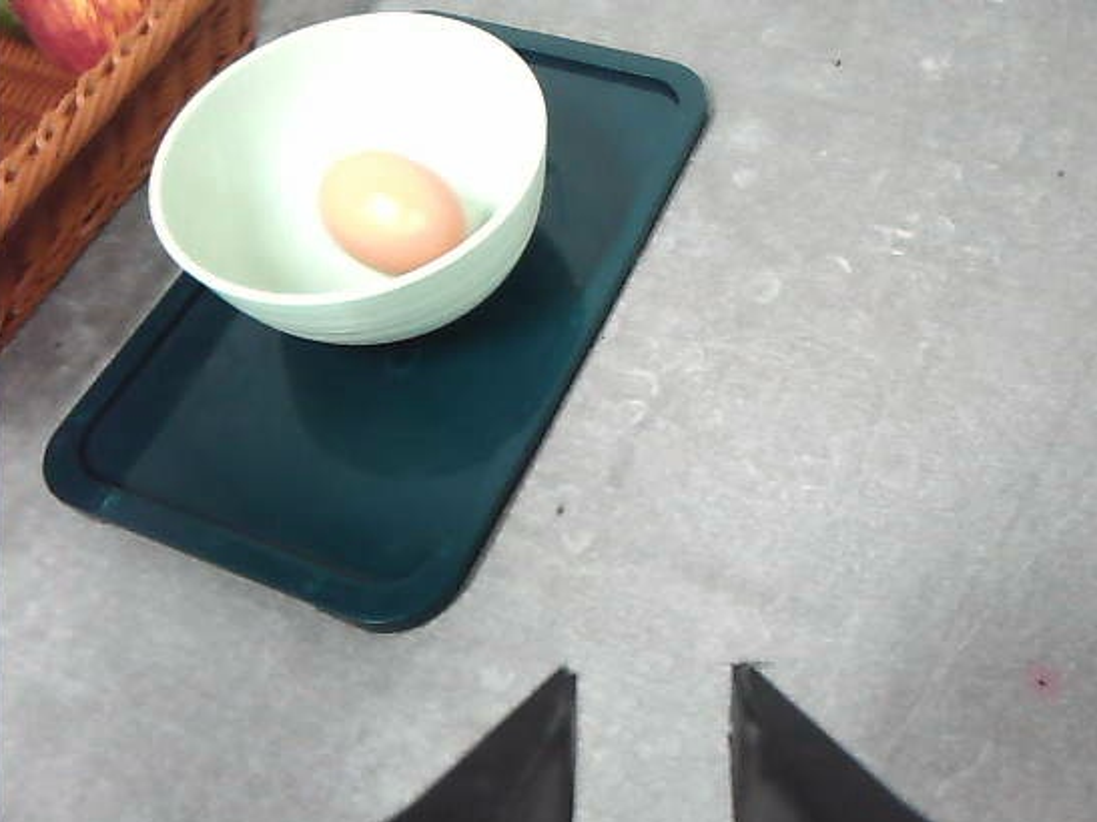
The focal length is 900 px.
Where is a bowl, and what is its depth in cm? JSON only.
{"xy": [426, 89], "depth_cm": 34.3}
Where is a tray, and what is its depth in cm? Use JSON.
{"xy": [341, 476], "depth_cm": 31.2}
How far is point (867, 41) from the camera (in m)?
0.40
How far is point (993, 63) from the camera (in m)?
0.39
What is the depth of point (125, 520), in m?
0.31
